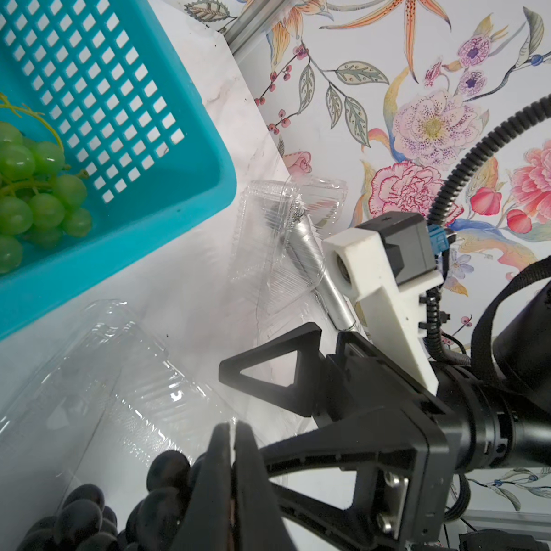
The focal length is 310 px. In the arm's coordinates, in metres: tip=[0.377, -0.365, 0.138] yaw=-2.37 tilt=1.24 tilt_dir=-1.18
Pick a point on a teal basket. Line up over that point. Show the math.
Teal basket: pixel (89, 62)
Where the gripper would land: (163, 452)
Error right in the picture ≈ -0.073 m
Error up in the picture ≈ 0.200 m
Picture right, in the arm's axes = (cos(yaw), sin(yaw)) = (cos(-2.37), sin(-2.37)) = (-0.717, -0.697)
Picture up, in the arm's axes = (-sin(yaw), cos(yaw)) = (0.697, -0.717)
Move = error right × picture right + error up × picture up = -0.073 × (-0.717, -0.697) + 0.200 × (0.697, -0.717) = (0.192, -0.093) m
Target = tip + move = (0.377, -0.365) + (0.192, -0.093) = (0.569, -0.458) m
Length of the move = √(0.192² + (-0.093)²) = 0.213 m
Lined up before the move (within 0.02 m)? 0.213 ≥ 0.02, so no
